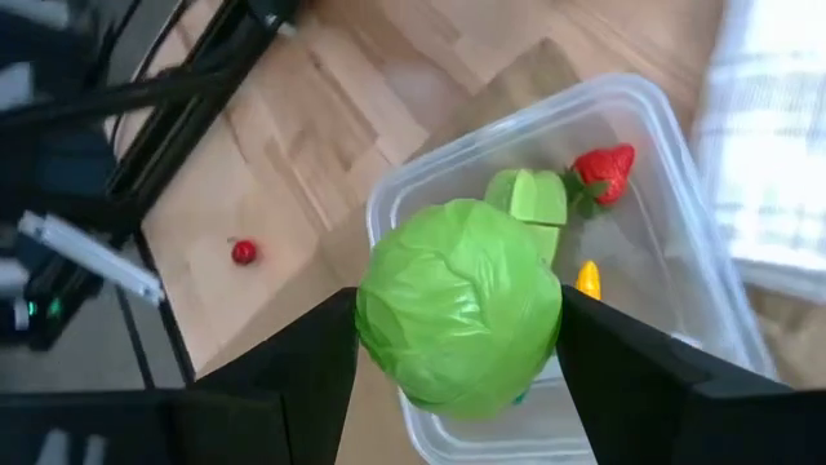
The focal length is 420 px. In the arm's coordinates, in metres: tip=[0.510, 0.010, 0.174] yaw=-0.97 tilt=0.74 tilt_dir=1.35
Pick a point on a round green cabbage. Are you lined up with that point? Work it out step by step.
Round green cabbage: pixel (460, 292)
Spot straight below the gripper: (461, 304)
Error right in the picture ≈ 0.009 m
Error up in the picture ≈ 0.003 m
Picture right, in the arm's axes = (cos(yaw), sin(yaw)) = (cos(-0.97), sin(-0.97)) = (0.565, -0.825)
Picture up, in the arm's axes = (-sin(yaw), cos(yaw)) = (0.825, 0.565)
Move = error right × picture right + error up × picture up = 0.009 × (0.565, -0.825) + 0.003 × (0.825, 0.565) = (0.008, -0.006) m
Target = tip + move = (0.510, 0.010) + (0.008, -0.006) = (0.518, 0.004) m
Length of the move = √(0.008² + (-0.006)²) = 0.010 m
Lined up (within 0.02 m)? 0.010 < 0.02, so yes
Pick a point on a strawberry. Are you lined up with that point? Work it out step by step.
Strawberry: pixel (598, 173)
Spot straight below the gripper: (461, 304)
Error right in the picture ≈ 0.015 m
Error up in the picture ≈ 0.068 m
Picture right, in the arm's axes = (cos(yaw), sin(yaw)) = (cos(-0.97), sin(-0.97)) = (0.565, -0.825)
Picture up, in the arm's axes = (-sin(yaw), cos(yaw)) = (0.825, 0.565)
Move = error right × picture right + error up × picture up = 0.015 × (0.565, -0.825) + 0.068 × (0.825, 0.565) = (0.065, 0.026) m
Target = tip + move = (0.510, 0.010) + (0.065, 0.026) = (0.575, 0.036) m
Length of the move = √(0.065² + 0.026²) = 0.070 m
Lined up (within 0.02 m)? 0.070 ≥ 0.02, so no
